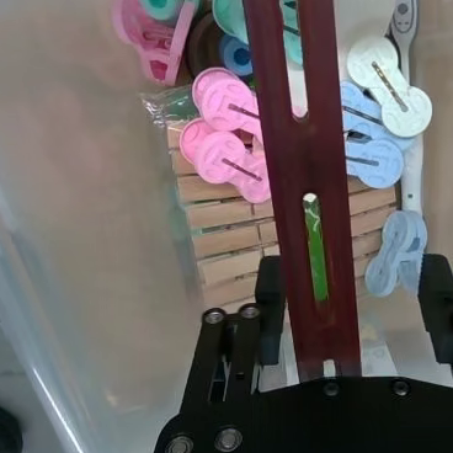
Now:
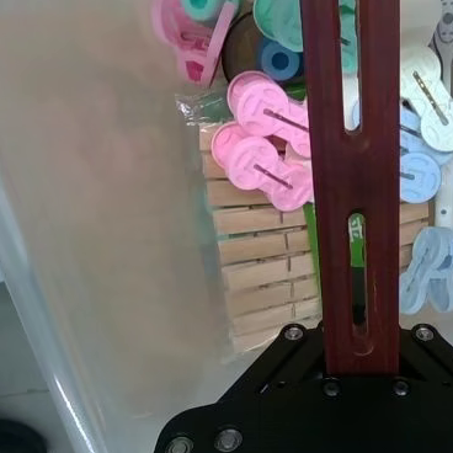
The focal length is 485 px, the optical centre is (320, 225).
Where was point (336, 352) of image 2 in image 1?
moved
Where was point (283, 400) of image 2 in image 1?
on the gripper
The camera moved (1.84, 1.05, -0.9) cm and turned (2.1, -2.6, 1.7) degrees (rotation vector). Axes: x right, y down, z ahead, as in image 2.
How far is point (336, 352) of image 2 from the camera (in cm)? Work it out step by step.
Match in image 1: it moved, so can't triangulate
Depth ≈ 12.9 cm
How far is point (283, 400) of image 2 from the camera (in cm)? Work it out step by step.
Match in image 1: it moves with the camera, so can't triangulate
Depth ≈ 12.0 cm
